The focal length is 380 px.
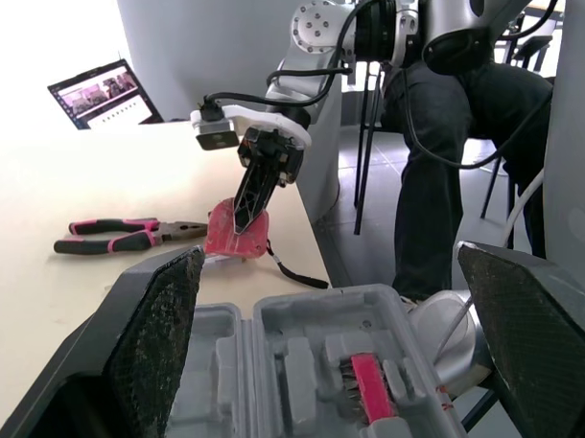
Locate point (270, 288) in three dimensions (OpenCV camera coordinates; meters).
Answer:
(-0.018, 0.060, 0.329)

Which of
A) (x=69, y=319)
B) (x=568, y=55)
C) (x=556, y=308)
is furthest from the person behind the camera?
(x=69, y=319)

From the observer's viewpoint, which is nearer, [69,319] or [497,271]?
[497,271]

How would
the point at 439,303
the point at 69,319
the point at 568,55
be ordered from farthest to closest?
1. the point at 439,303
2. the point at 69,319
3. the point at 568,55

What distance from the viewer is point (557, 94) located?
0.746 feet

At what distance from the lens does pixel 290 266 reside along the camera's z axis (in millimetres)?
349

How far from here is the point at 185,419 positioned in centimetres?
23.2

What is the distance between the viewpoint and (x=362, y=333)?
0.272 m

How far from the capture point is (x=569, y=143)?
224mm

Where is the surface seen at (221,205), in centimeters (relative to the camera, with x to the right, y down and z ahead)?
(-6.9, -1.3, 36.9)

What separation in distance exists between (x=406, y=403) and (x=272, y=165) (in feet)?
0.724

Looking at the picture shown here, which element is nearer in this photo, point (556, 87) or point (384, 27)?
point (556, 87)

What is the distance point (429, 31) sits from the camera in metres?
0.325

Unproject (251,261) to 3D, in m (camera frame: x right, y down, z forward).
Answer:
(-0.038, 0.040, 0.357)

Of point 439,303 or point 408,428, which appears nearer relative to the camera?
point 408,428

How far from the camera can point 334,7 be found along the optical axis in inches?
13.58

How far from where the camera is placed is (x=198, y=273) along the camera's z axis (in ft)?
0.346

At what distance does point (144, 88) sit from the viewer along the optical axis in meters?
1.052

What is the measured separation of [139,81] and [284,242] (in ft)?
2.891

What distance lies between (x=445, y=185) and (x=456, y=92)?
11.32 inches

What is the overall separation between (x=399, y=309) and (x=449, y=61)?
219mm

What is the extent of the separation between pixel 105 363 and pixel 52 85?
3.055 feet
